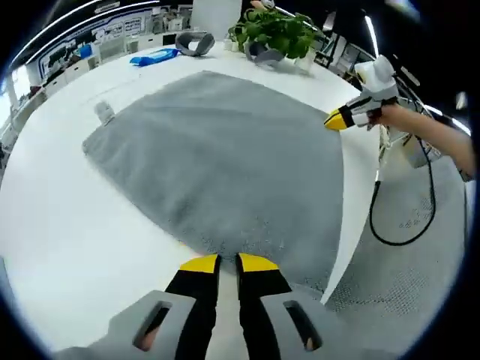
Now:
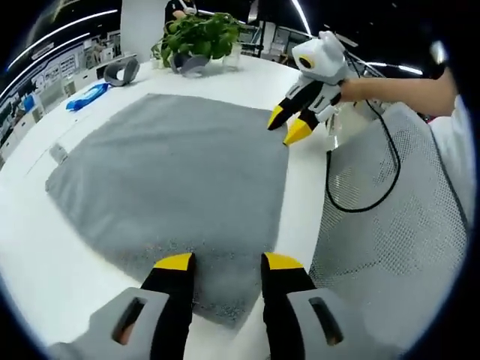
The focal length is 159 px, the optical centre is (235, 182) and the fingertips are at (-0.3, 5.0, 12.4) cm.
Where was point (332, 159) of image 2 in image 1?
[378, 190]
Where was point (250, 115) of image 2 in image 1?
[310, 113]
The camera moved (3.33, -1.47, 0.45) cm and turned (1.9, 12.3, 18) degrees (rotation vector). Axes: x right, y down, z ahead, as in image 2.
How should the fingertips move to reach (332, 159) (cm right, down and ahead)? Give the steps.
Match in image 1: (378, 190)
Lens distortion: too large to triangulate
Estimated depth ≈ 24.1 cm
Right of the camera ≈ 17.3 cm
Down from the camera ≈ -4.1 cm
Offset = (right, down, depth) − fingertips = (17.3, -4.1, 24.1) − (-0.3, 5.0, 12.4) = (17.6, -9.1, 11.7) cm
Would closing now pinch that exact spot? no
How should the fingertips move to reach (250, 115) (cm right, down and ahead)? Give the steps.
Match in image 1: (310, 113)
Lens distortion: too large to triangulate
Estimated depth ≈ 30.2 cm
Right of the camera ≈ 3.2 cm
Down from the camera ≈ -13.6 cm
Offset = (right, down, depth) − fingertips = (3.2, -13.6, 30.2) − (-0.3, 5.0, 12.4) = (3.5, -18.6, 17.8) cm
Would closing now pinch that exact spot? no
